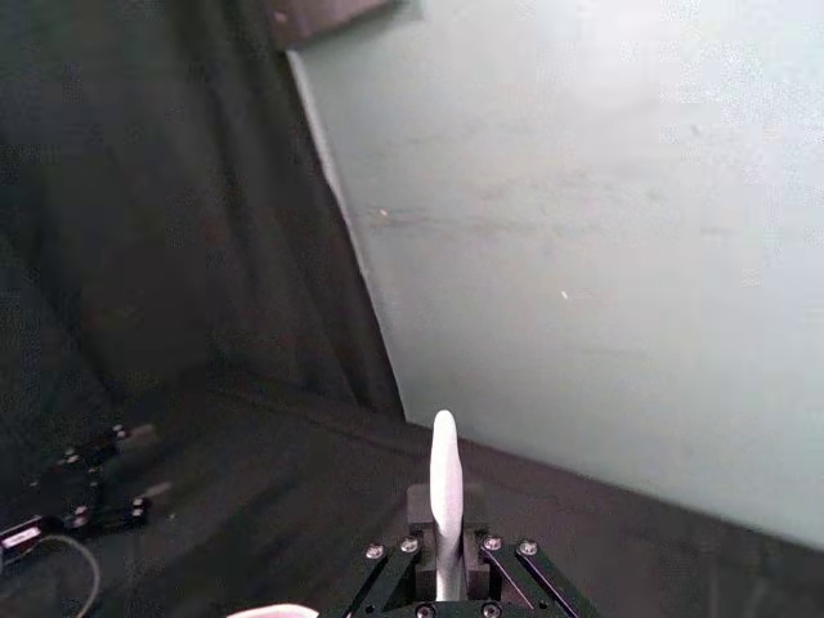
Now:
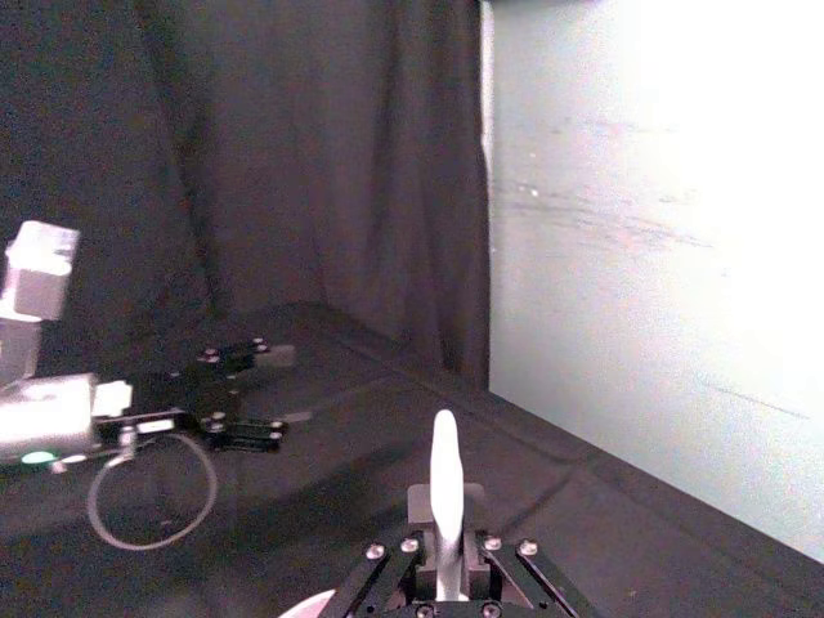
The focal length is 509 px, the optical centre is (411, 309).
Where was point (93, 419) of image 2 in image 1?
out of view
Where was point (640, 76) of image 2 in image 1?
[435, 94]
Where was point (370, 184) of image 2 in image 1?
[230, 240]
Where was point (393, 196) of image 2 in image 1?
[257, 244]
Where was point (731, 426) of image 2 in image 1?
[598, 381]
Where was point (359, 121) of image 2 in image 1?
[202, 185]
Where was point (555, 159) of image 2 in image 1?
[392, 178]
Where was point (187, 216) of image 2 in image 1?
[52, 315]
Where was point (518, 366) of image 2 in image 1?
[420, 370]
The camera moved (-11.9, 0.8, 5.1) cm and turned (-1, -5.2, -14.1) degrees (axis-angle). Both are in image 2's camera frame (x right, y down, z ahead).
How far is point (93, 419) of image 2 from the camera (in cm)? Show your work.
In image 1: out of view, so can't triangulate
Estimated depth ≈ 35.0 cm
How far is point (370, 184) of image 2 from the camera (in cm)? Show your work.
In image 1: (230, 240)
Lens distortion: small
With the camera's turn undone = (230, 240) rotated by (1, 5.2, 14.1) degrees = (302, 197)
Parallax in x = 302 − 370 = -68 px
Pixels from centre = 302 − 411 = -109 px
Depth = (focal length × move right − pixels from centre × move ahead) ÷ parallax = (509 × (-11.9) − (-109) × 5.1) ÷ (-68) = (-6057.1 − (-555.9)) ÷ (-68) = -5501.2 ÷ (-68) = 80.9 cm
